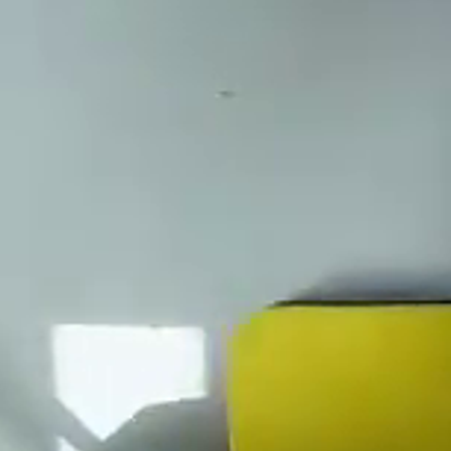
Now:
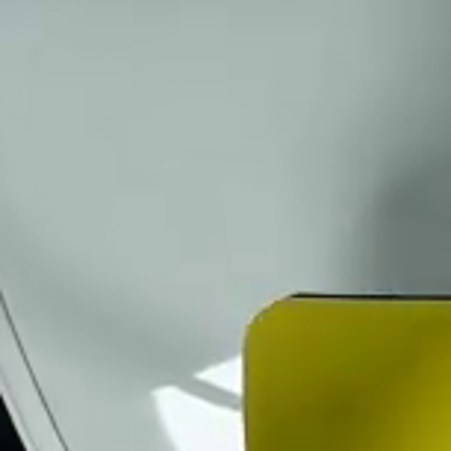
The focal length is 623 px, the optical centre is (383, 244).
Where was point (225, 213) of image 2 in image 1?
out of view
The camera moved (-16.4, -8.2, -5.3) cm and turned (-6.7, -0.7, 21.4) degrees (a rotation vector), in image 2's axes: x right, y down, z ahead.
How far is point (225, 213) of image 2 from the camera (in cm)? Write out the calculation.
Match in image 1: out of view, so can't triangulate
Depth ~ 18.3 cm
